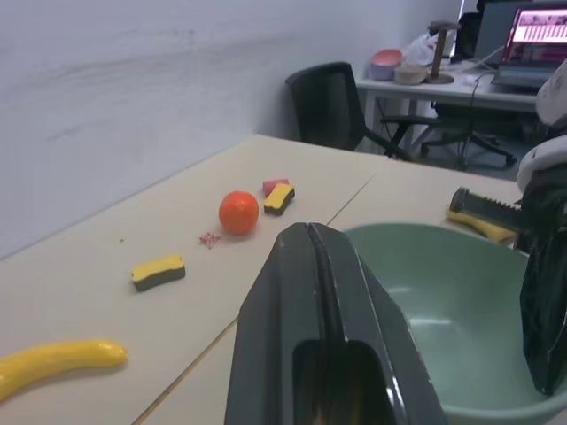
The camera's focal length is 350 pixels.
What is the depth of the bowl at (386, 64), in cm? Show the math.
True size: about 10.9 cm
Edge pixels: (370, 64), (400, 64)
Apparent size = 400 - 370 = 30 px
Distance = focal length * true size / apparent size = 350 * 10.9 / 30 = 127.2 cm
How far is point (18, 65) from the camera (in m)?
0.484
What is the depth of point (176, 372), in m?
0.346
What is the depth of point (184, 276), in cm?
46.8
